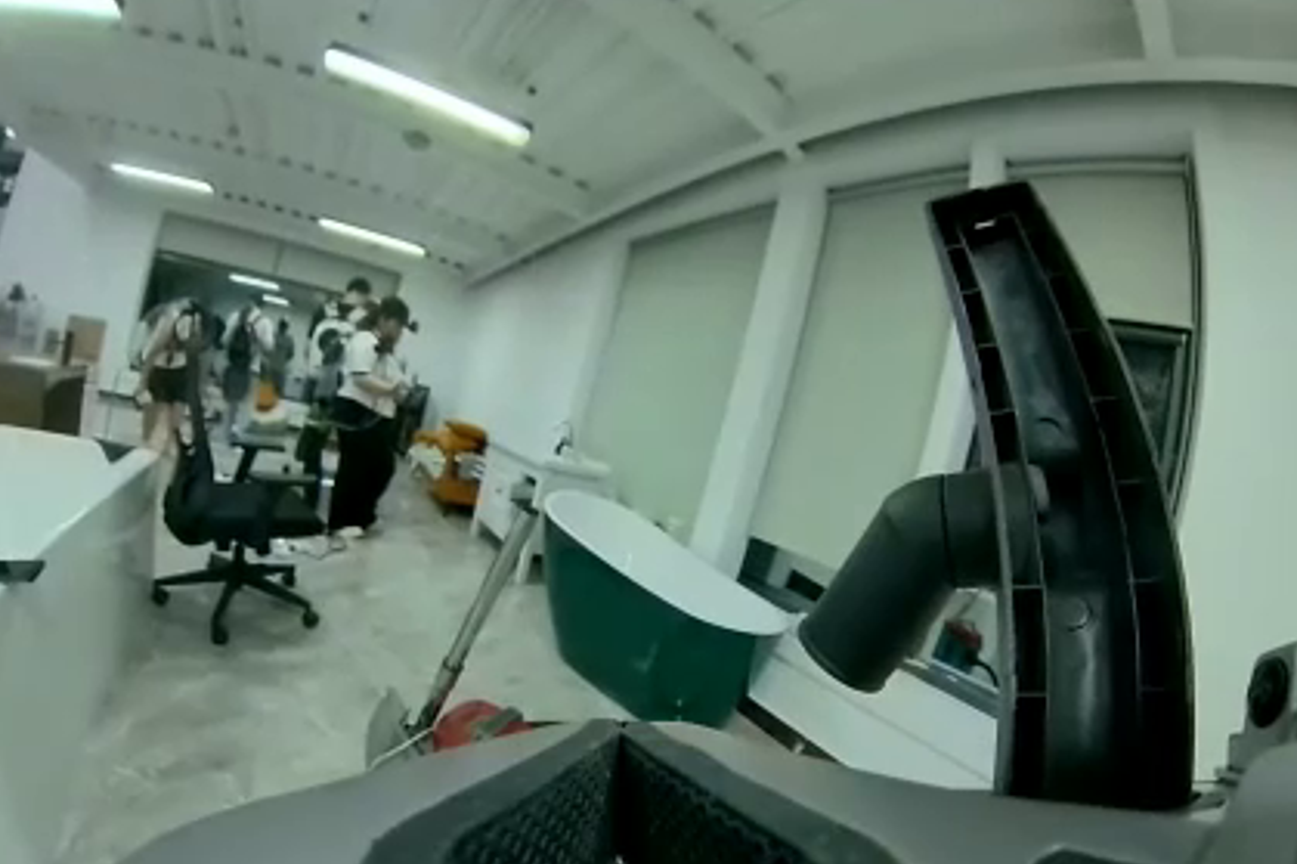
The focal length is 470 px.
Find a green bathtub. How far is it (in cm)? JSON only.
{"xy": [657, 627], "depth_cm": 160.6}
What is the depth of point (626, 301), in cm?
336.3
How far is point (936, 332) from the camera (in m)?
1.617
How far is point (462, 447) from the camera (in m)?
4.049
